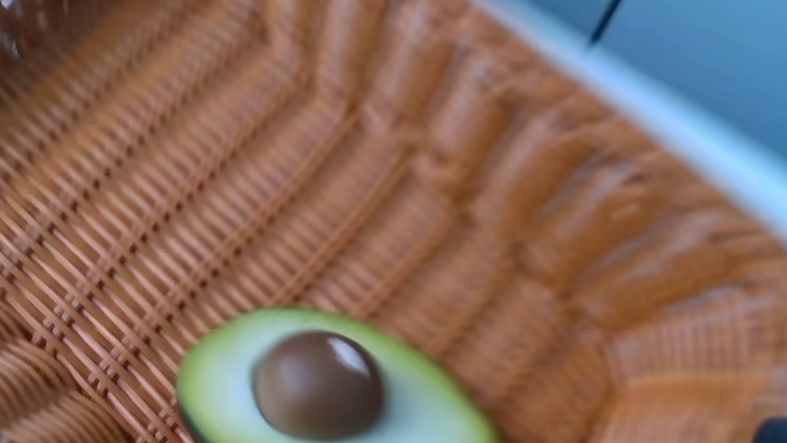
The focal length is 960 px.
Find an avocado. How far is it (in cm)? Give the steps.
Pixel: (319, 413)
Edges: (180, 404), (487, 419)
Size in the image = √((487 - 180)² + (419 - 404)²) = 307 px
Actual size ≈ 9.0 cm
Distance = focal length × actual size / size in the image = 960 × 9.0 / 307 = 28.1 cm
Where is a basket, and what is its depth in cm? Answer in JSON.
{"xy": [154, 90], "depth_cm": 34.4}
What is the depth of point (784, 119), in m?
0.51
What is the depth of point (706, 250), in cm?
27.8
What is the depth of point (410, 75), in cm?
31.0
